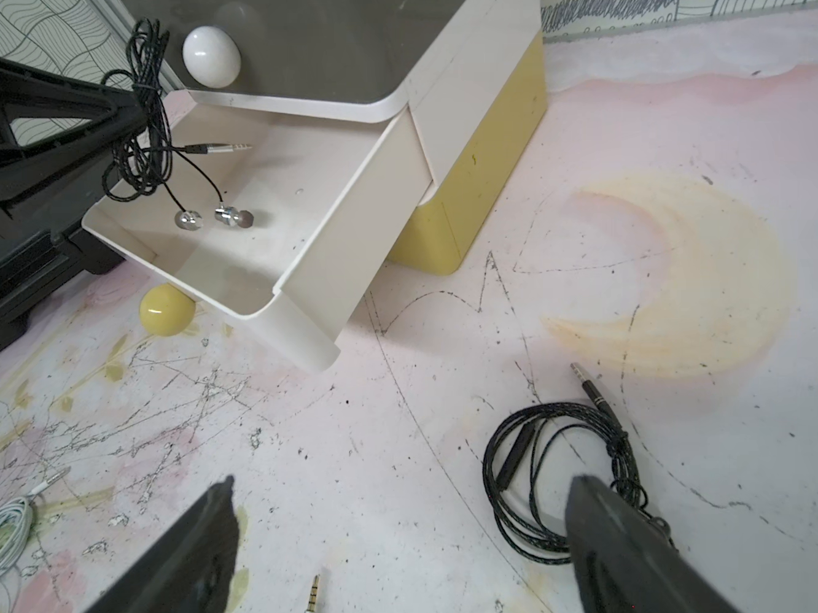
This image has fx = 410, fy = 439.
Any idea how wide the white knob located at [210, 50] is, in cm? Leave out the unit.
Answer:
2.8
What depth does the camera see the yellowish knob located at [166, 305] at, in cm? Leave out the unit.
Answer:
23.1
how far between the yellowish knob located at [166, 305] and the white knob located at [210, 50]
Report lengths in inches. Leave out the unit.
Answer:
5.2
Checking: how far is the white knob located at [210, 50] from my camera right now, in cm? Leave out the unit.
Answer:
21.7
